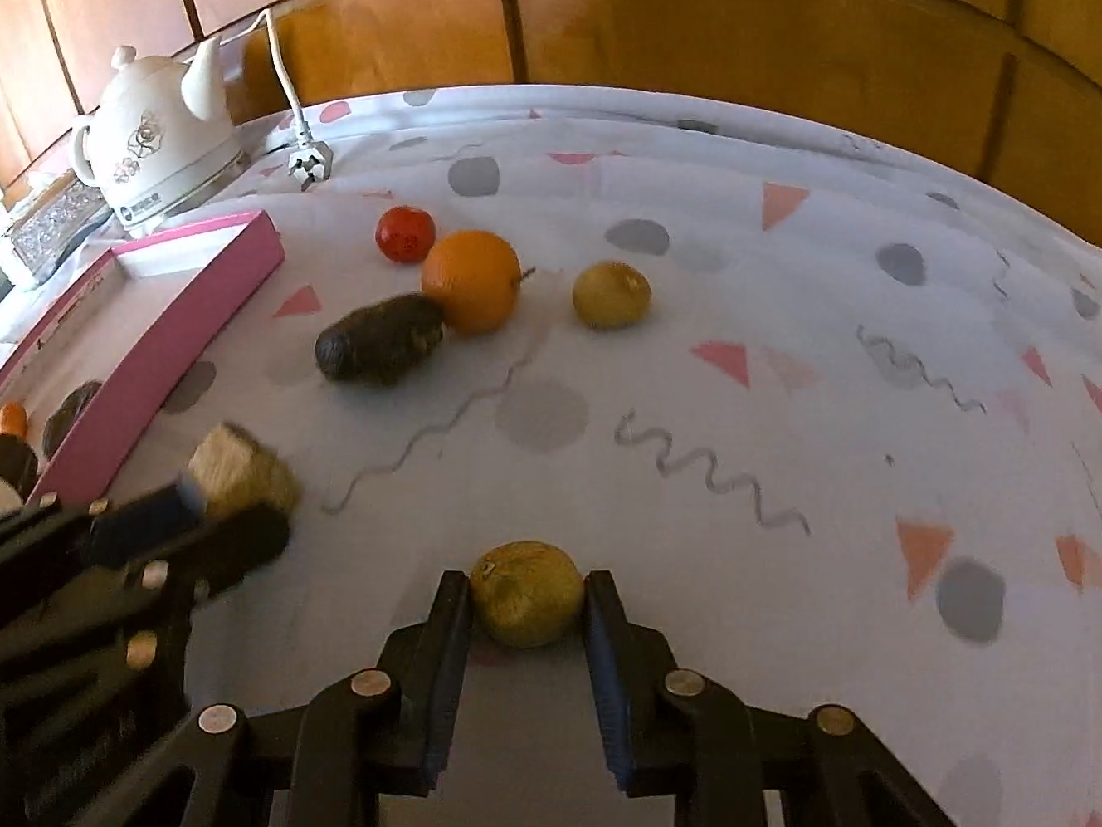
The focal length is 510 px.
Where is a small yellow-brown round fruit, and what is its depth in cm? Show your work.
Location: (529, 593)
Edges: (473, 602), (584, 586)
Size in the image = √((584 - 473)² + (602 - 586)²) = 112 px
True size ≈ 2.5 cm
Depth = focal length · true size / size in the image = 510 · 2.5 / 112 = 11.4 cm
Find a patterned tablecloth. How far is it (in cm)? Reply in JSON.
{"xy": [827, 385], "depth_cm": 16.0}
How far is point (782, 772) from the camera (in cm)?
6.0
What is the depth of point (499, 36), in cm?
31.0
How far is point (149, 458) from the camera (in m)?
0.17
